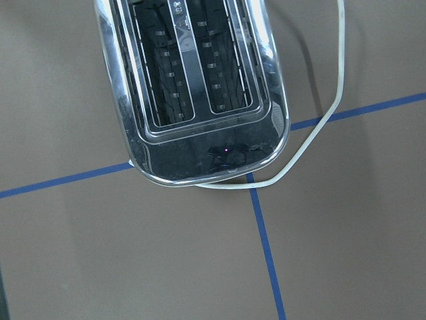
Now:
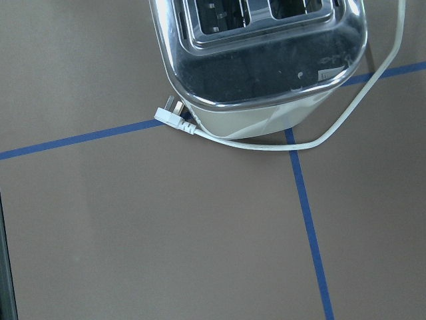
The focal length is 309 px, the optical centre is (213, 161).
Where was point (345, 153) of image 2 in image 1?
[297, 189]
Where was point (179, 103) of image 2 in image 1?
hidden
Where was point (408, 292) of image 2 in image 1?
[352, 307]
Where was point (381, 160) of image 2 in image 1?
[328, 194]
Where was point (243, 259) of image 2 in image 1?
[211, 283]
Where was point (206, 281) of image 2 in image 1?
[179, 303]
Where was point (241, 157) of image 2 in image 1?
[207, 194]
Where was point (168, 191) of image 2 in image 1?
[144, 225]
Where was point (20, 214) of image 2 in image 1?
[13, 249]
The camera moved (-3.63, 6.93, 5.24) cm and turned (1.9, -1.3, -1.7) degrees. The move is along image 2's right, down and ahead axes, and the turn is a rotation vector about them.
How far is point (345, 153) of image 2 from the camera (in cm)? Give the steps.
Match in image 1: (297, 189)
Lens distortion: small
With the camera's turn undone = (297, 189) rotated by (-1.9, 1.3, 1.7) degrees = (304, 202)
Shift in y = 202 - 153 = 49 px
Pixels from centre = 202 - 161 = 41 px
Depth = (focal length · move down - pixels from centre · move ahead) / shift = (309 · 6.93 - 41 · 5.24) / 49 = (2141.37 - 214.84) / 49 = 1926.53 / 49 = 39.3 cm
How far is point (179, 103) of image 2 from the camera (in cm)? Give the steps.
Match in image 1: hidden, so can't triangulate
Estimated depth ≈ 40.7 cm
